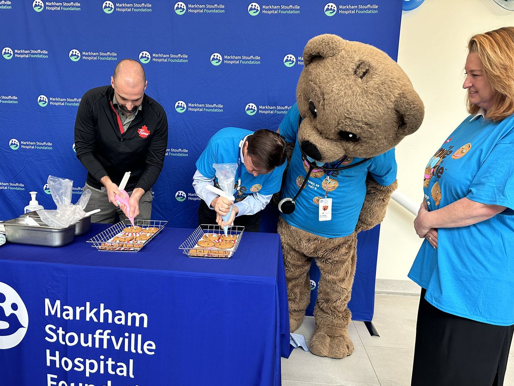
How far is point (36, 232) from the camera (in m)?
1.843
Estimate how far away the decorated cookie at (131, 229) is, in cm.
207.0
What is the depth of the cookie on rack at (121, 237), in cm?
192.6
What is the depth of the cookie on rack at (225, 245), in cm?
187.1
